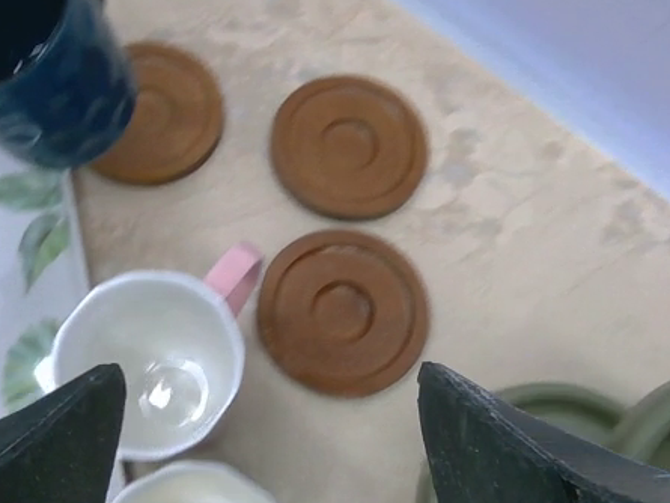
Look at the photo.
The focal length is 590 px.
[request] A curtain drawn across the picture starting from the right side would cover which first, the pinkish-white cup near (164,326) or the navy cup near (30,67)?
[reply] the pinkish-white cup
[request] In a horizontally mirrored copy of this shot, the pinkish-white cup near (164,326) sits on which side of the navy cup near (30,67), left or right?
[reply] left
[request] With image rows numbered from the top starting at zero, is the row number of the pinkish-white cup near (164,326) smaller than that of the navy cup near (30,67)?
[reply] no
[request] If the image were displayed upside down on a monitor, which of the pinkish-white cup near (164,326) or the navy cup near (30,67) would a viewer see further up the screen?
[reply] the pinkish-white cup
